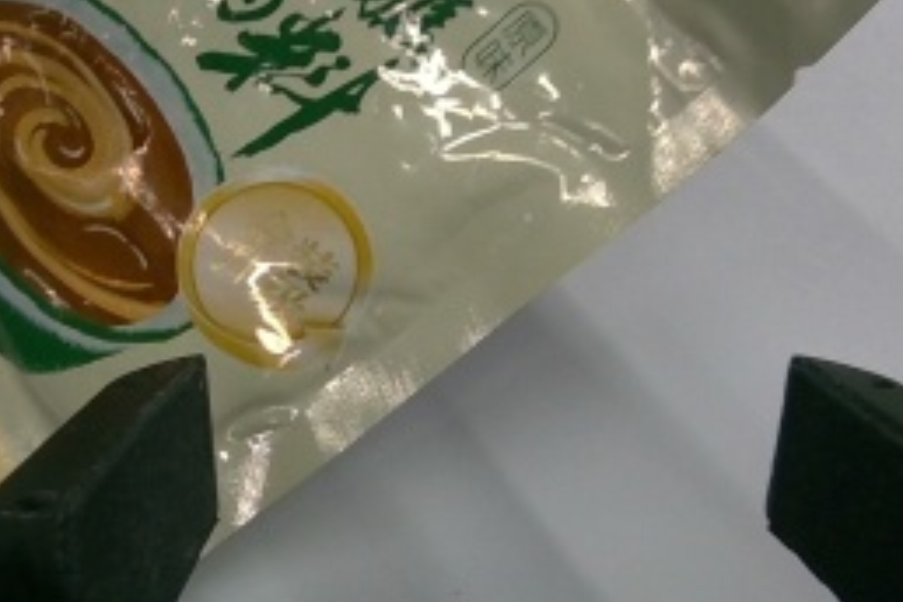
### The round gold seal: how wide?
A: 45 millimeters
B: 31 millimeters
B

### Find the depth of the round gold seal.
A: 124 millimeters
B: 83 millimeters
C: 186 millimeters
D: 279 millimeters
A

